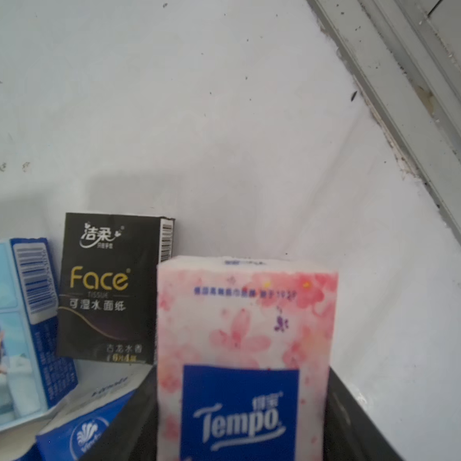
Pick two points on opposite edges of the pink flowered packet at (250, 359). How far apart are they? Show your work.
Physical span ≈ 4.6 cm
Edge pixels: (156, 358), (329, 361)
Apparent span = √((329 - 156)² + (361 - 358)²) = 173 px
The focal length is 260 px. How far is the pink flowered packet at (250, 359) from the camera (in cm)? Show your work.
Distance = focal length × physical span / apparent span = 260 × 4.6 / 173 = 6.9 cm
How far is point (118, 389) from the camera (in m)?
0.12
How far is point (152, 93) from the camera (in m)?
0.14
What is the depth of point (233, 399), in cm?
6.7
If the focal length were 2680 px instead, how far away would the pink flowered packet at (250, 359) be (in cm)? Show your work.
Distance = focal length × physical span / apparent span = 2680 × 4.6 / 173 = 71.3 cm
